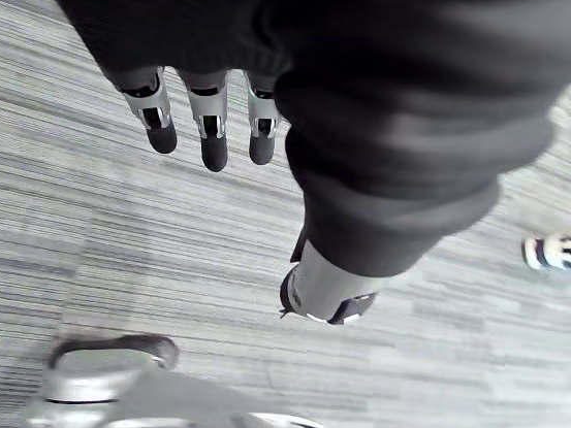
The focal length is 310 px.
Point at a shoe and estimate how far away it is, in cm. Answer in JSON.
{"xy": [550, 252], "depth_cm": 81.5}
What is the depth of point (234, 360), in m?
0.511
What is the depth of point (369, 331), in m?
0.616
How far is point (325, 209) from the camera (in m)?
0.074
